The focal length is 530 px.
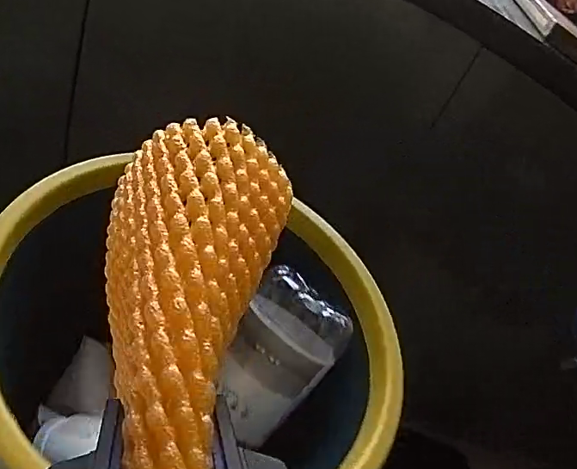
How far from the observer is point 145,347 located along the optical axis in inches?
4.23

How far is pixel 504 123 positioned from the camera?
1.809 ft

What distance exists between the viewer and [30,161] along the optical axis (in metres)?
0.703

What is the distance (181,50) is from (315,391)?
0.405 meters

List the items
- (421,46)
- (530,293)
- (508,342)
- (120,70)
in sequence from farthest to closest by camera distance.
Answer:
(508,342)
(530,293)
(120,70)
(421,46)

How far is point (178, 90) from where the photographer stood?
59.5cm

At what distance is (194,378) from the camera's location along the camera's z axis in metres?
0.103

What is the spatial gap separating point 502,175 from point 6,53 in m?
0.627

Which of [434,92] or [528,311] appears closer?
[434,92]

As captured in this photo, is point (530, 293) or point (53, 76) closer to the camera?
point (53, 76)

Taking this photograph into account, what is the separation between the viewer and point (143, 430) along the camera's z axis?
0.095 meters

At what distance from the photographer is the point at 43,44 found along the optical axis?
1.863 ft

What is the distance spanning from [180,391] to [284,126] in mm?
533

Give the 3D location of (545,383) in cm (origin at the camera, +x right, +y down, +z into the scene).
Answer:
(46.5, 23.8, 82.7)

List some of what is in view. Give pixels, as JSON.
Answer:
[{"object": "orange foam fruit net", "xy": [187, 326]}]

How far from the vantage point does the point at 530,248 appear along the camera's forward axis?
0.656 metres

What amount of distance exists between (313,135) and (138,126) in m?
0.217

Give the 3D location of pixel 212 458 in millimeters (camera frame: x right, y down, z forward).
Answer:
(-13, 41, 92)
